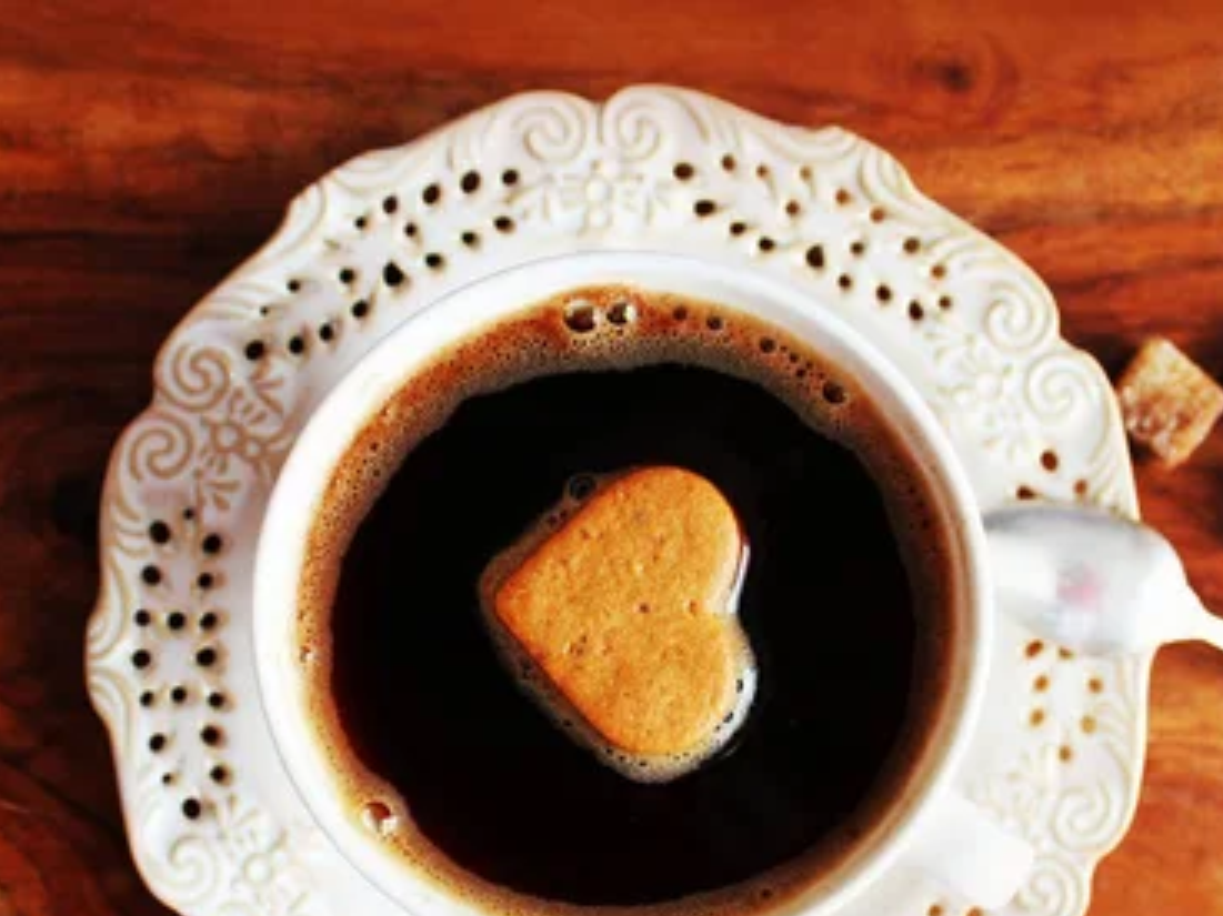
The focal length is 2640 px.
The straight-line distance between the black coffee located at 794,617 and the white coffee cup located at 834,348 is 40 millimetres.
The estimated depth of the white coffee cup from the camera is 354 millimetres.
